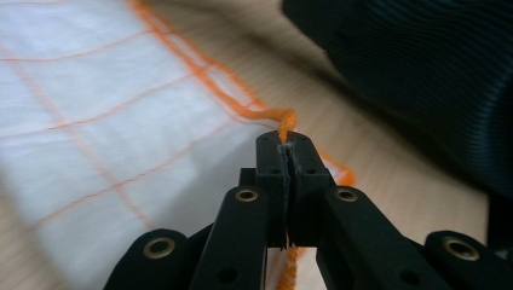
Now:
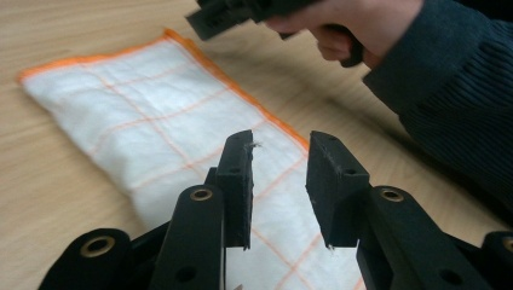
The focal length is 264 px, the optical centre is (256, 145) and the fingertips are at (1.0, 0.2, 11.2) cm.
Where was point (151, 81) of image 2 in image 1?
[38, 10]
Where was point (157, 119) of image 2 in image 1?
[33, 61]
